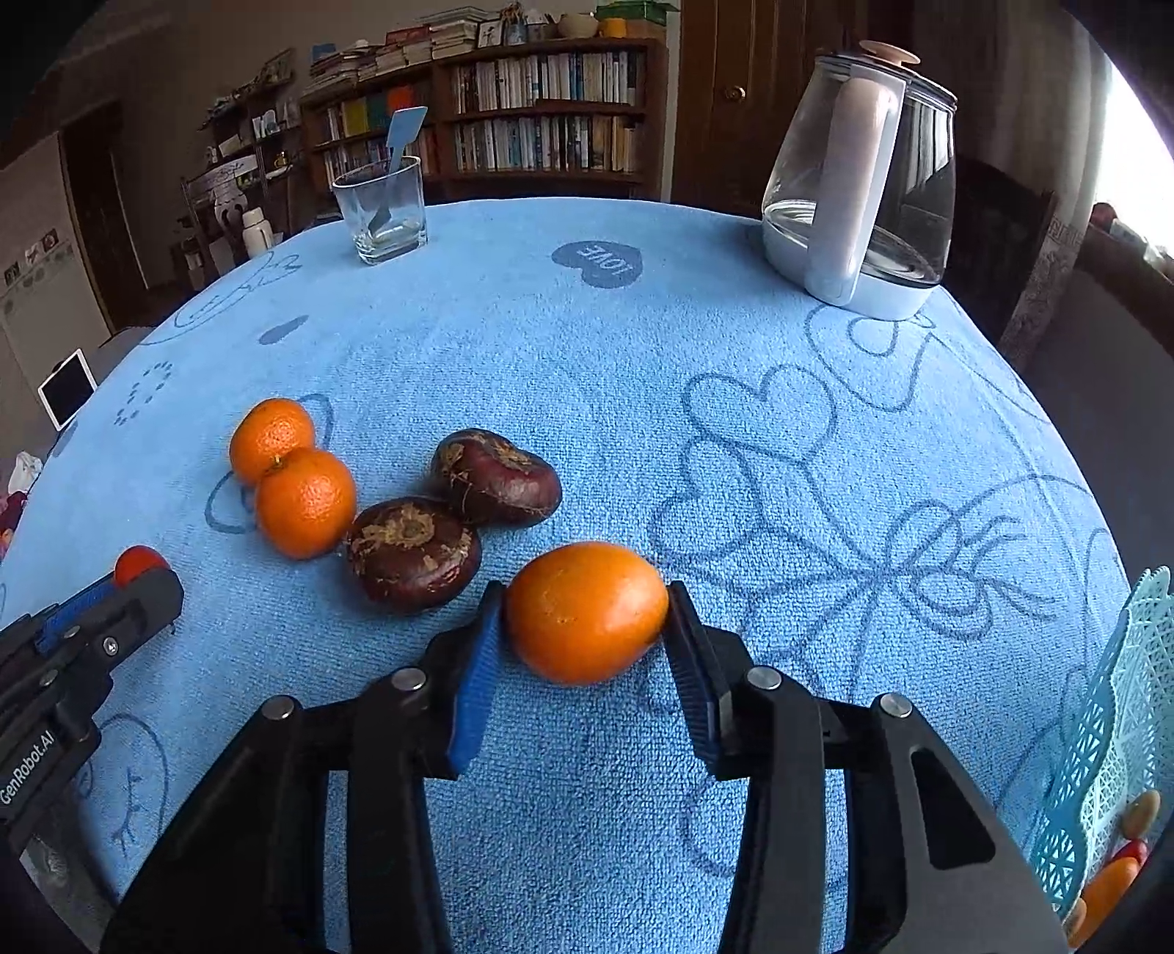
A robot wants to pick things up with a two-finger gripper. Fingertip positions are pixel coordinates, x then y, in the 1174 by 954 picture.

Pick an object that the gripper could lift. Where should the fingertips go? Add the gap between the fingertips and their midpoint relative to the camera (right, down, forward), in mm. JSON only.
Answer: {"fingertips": [[410, 476], [516, 593]], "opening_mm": 60, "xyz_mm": [-40, 15, 139]}

